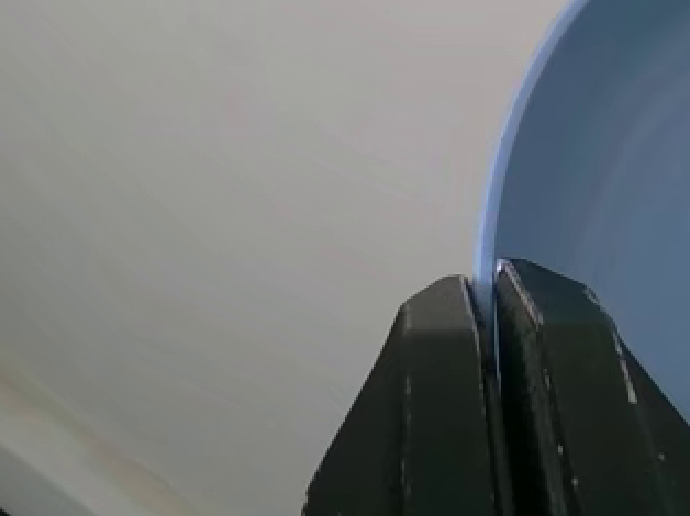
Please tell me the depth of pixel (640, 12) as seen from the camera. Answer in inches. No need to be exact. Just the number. 5
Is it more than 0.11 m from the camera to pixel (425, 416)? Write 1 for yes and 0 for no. 0
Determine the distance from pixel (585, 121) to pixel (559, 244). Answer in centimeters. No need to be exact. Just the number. 2
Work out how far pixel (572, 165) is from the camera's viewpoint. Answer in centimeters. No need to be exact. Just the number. 13
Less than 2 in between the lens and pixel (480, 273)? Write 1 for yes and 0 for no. 0
